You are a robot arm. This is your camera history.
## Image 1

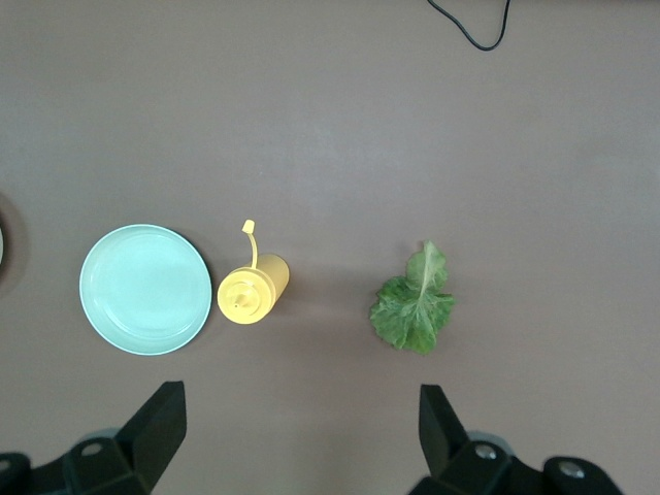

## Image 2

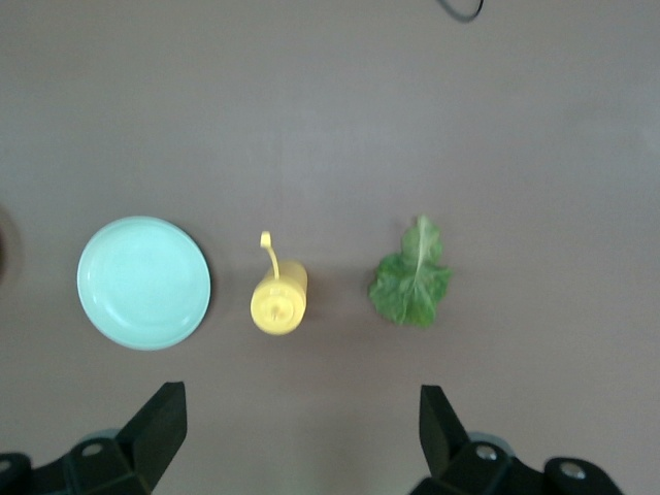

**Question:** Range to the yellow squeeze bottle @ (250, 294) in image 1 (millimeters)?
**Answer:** 441 mm

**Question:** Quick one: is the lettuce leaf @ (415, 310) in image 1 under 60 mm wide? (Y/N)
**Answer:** N

